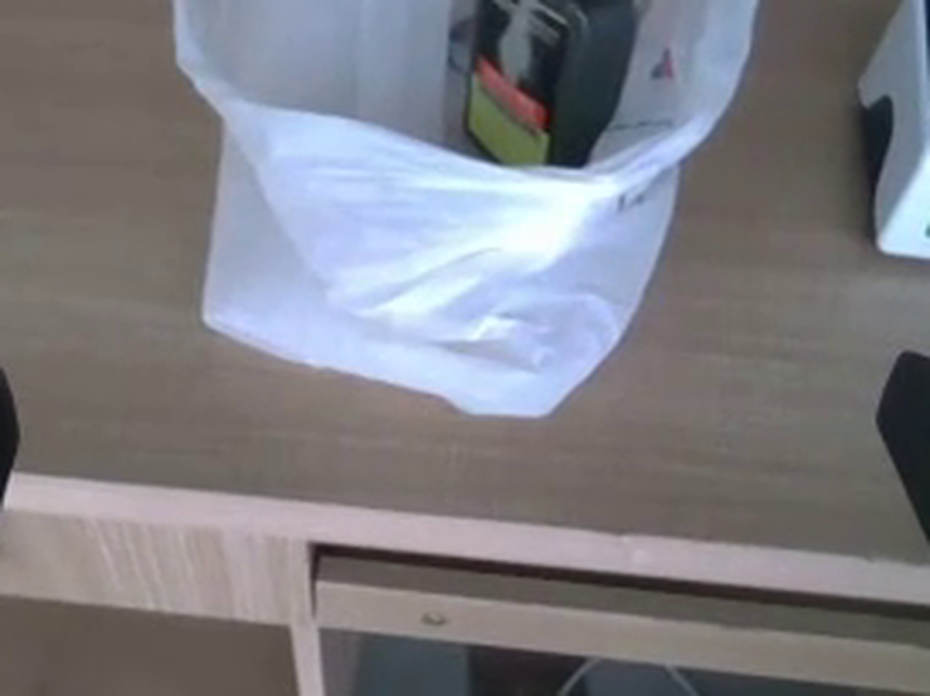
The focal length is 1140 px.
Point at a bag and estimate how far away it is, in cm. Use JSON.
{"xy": [425, 269], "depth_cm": 35.7}
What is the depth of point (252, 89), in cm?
45.6
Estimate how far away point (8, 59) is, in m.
0.529
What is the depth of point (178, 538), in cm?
45.9
